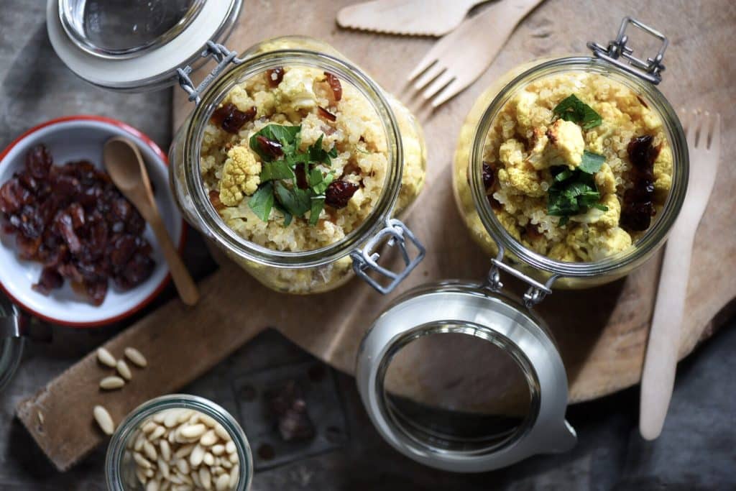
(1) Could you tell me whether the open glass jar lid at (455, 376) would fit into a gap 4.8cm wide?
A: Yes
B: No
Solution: B
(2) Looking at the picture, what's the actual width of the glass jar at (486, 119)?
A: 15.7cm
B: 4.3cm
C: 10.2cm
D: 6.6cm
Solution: C
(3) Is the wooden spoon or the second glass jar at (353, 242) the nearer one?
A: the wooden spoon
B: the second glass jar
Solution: B
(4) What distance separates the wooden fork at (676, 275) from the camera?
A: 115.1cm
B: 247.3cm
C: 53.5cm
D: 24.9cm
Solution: C
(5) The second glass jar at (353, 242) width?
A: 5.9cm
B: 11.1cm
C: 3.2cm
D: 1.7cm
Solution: B
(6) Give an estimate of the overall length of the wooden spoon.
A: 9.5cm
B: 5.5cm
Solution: A
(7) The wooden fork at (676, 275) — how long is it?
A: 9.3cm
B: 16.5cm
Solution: B
